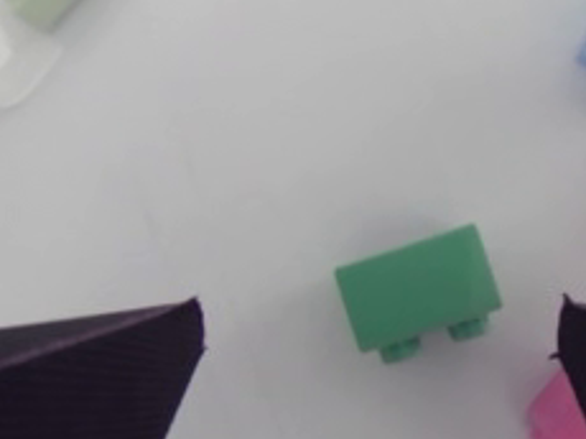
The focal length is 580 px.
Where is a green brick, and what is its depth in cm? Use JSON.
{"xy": [419, 289], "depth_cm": 11.8}
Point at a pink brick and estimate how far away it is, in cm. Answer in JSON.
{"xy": [564, 437], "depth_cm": 11.1}
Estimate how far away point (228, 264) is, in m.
0.152
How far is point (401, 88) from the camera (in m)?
0.157
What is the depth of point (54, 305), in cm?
15.3
